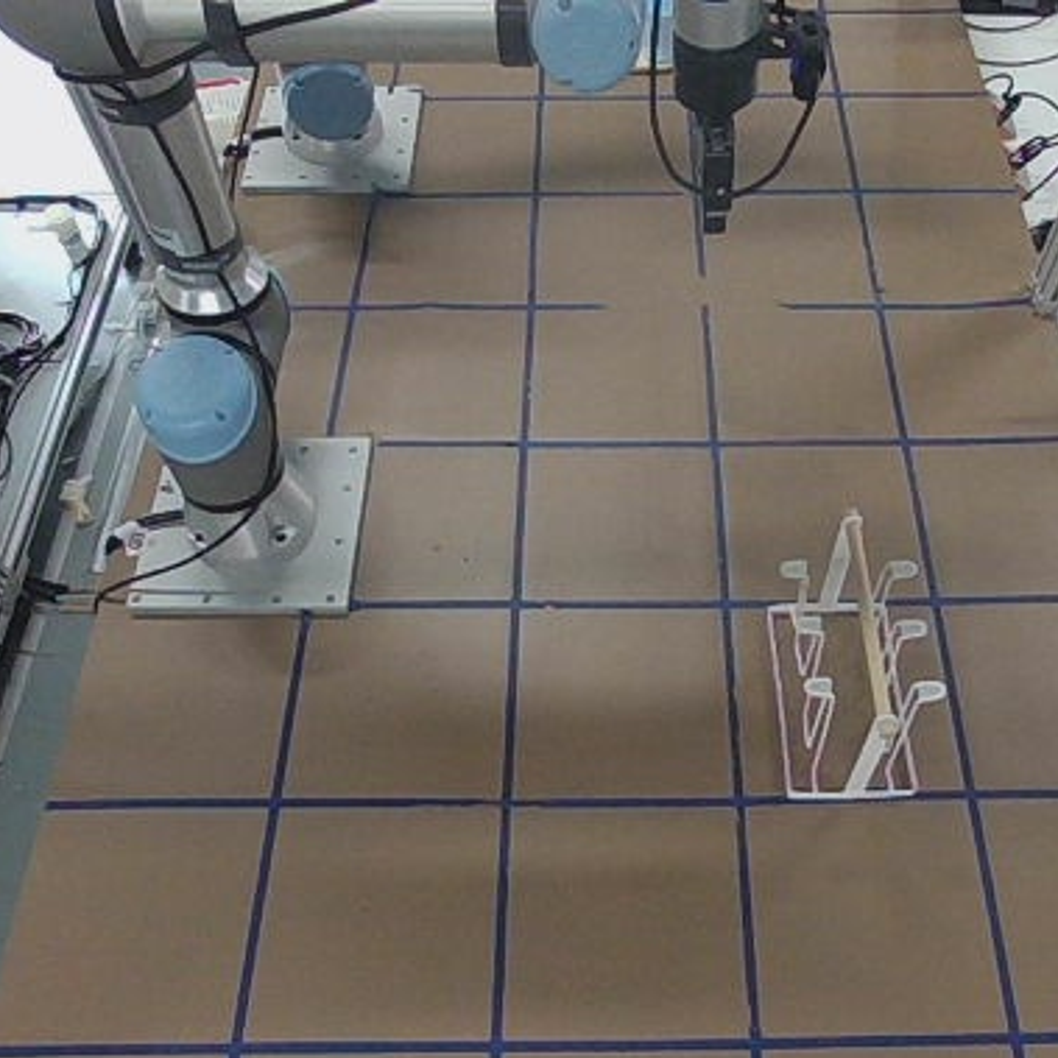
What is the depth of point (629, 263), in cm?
146.1
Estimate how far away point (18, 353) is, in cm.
227.6
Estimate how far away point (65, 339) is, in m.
2.301
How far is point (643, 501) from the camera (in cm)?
125.5
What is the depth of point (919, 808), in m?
1.054
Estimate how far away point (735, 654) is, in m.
1.147
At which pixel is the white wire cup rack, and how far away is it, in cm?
(847, 707), 111.1 cm
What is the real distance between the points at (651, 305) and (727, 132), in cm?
50.5
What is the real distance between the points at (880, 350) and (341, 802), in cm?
90.9
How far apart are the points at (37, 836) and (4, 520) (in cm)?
127.9
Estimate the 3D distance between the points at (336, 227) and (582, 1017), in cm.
117.0
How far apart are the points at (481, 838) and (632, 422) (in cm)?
57.8
